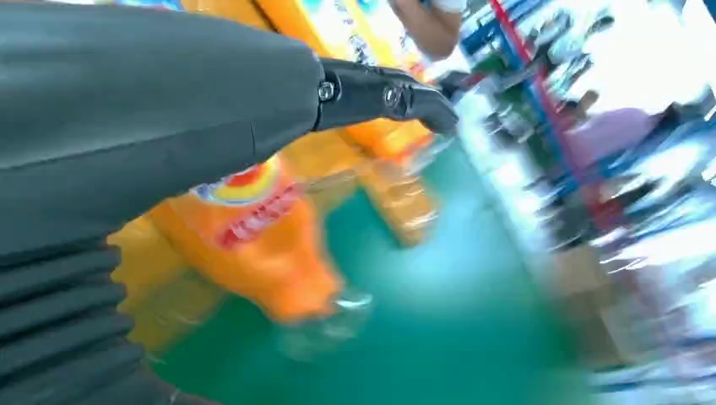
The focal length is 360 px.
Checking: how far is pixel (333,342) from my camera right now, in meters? It's roughly 0.283 meters from the lens.
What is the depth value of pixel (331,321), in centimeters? 29.0 centimeters.
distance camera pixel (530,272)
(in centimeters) I'd say 69.4 centimeters.
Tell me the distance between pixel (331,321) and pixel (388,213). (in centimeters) Best guess: 15.3 centimeters.
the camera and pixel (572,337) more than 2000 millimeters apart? no
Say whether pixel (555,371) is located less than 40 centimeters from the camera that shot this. no
